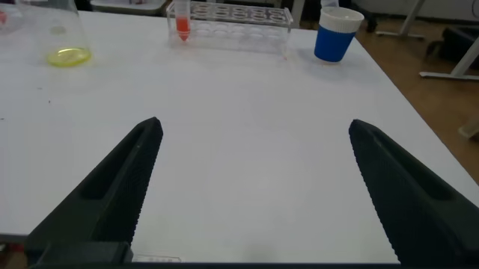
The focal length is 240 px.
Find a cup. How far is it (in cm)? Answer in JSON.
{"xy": [340, 21], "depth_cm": 42.4}
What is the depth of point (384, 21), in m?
3.09
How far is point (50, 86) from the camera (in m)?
0.38
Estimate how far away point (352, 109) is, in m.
0.39
